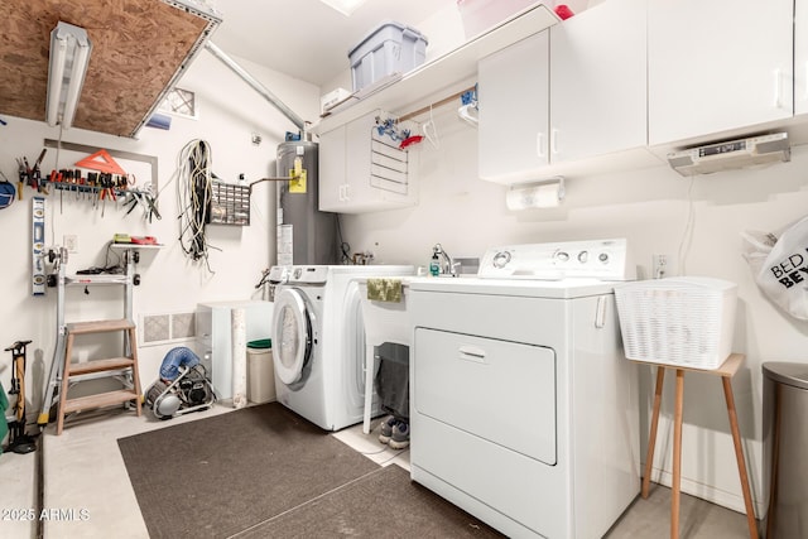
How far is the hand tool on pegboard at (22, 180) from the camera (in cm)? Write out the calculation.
Edges: (21, 157), (22, 199)
Physical span ≈ 29.9 cm
Apparent span = sqrt((22 - 21)^2 + (199 - 157)^2) = 42 px
Focal length ≈ 390 px
Depth = focal length * physical span / apparent span = 390 * 29.9 / 42 = 277.6 cm
